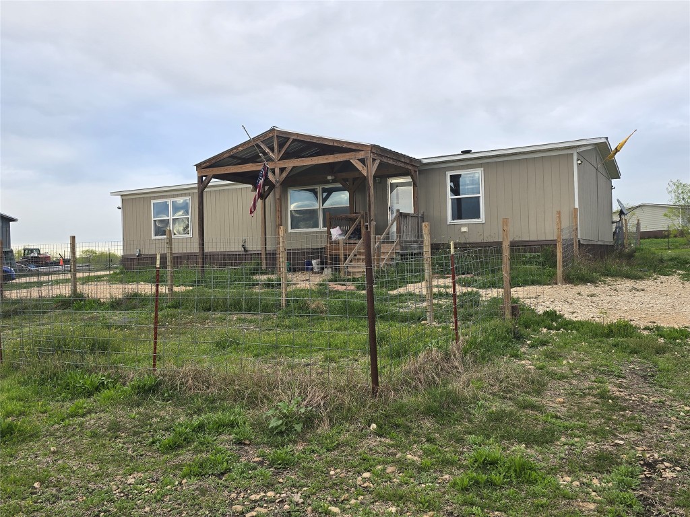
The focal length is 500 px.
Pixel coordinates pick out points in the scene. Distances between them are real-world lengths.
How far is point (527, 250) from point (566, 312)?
593 centimetres

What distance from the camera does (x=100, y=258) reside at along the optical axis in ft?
35.8

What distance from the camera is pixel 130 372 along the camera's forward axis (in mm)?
5004

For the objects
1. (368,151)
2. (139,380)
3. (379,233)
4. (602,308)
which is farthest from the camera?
(379,233)

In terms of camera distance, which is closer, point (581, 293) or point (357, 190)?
point (581, 293)

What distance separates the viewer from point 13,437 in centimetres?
383

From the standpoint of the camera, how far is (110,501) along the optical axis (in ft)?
9.55

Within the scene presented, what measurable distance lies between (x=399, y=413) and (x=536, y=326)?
376 cm

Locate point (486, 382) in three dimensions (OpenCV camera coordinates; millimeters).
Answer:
(1307, 1139, 4598)

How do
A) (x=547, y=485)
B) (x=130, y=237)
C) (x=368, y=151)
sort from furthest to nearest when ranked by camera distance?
(x=130, y=237)
(x=368, y=151)
(x=547, y=485)

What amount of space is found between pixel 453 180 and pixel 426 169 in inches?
34.1

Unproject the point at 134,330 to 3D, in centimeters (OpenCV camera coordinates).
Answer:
(-286, 97, 678)

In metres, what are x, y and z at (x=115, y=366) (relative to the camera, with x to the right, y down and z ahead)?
(-2.40, 1.13, 5.23)

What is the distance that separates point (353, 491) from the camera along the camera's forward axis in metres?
2.91

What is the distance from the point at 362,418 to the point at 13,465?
2448mm

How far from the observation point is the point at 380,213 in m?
16.0

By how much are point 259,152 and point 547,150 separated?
784 cm

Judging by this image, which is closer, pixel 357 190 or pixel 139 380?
pixel 139 380

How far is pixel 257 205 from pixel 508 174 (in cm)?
858

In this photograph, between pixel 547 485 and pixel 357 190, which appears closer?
pixel 547 485

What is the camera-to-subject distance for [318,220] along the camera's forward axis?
16984 millimetres

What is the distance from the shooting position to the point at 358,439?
11.7 ft

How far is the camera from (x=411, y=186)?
615 inches
